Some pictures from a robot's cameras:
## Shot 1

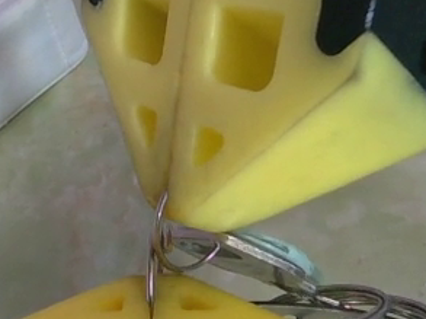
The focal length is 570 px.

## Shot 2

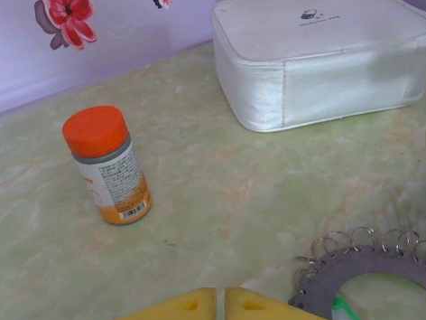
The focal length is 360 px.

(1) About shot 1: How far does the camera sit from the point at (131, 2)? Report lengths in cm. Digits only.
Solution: 8.6
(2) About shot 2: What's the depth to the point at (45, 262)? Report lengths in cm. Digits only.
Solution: 32.6
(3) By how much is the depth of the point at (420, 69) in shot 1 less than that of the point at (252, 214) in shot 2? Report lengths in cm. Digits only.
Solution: 26.8
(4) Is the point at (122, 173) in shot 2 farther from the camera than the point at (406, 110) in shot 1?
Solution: yes
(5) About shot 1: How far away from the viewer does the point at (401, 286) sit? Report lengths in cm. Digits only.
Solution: 30.5
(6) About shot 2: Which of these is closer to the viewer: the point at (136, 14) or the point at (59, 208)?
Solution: point at (59, 208)
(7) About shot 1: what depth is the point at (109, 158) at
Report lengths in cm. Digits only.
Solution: 40.6
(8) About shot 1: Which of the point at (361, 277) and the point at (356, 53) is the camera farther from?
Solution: point at (361, 277)
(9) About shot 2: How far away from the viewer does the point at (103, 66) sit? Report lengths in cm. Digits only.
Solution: 61.9
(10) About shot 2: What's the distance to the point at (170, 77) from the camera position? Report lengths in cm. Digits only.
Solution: 58.2
